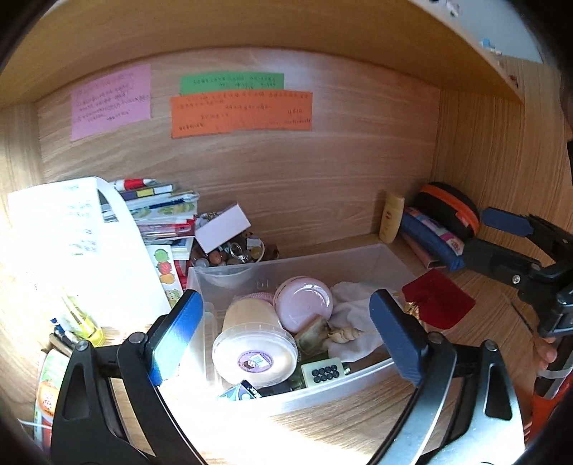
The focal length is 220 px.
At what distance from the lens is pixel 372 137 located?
1.152 ft

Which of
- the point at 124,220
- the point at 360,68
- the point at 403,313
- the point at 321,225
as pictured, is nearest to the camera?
the point at 403,313

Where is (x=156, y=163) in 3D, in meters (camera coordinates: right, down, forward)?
(-0.187, -0.101, 0.266)

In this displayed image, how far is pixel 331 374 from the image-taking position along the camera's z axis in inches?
5.86

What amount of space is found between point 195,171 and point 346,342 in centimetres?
29.1

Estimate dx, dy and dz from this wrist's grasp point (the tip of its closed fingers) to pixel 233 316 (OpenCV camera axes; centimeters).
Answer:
(-4.5, 3.6, 4.5)

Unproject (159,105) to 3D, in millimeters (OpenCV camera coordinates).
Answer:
(-173, -175, 226)

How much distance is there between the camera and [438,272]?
8.37 inches

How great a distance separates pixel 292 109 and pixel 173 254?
0.257 meters

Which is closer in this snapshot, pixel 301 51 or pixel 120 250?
pixel 120 250

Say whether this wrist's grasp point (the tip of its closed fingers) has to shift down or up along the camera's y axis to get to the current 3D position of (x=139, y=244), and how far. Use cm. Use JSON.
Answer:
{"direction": "up", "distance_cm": 2.4}

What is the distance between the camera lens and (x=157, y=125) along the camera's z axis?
24.0 centimetres

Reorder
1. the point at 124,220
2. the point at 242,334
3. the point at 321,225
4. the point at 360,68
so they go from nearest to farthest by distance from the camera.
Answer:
the point at 242,334, the point at 124,220, the point at 360,68, the point at 321,225

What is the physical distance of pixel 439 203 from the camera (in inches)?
13.98

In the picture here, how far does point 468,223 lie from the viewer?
0.306m

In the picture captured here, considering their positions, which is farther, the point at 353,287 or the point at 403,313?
the point at 353,287

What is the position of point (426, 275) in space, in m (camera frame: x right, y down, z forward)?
(0.163, 0.048, 0.218)

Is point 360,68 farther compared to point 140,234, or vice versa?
point 360,68

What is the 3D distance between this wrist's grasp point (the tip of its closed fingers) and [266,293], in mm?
136

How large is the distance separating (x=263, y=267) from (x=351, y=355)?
14.0 cm

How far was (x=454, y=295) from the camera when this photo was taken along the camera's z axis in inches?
6.83

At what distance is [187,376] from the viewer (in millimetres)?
130

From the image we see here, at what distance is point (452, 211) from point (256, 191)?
14.20 inches

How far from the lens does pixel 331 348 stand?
18.2 centimetres

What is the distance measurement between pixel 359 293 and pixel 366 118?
292mm

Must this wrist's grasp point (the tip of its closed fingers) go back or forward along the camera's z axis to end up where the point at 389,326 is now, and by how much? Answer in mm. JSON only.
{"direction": "back", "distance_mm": 45}

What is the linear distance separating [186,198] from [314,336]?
0.211 meters
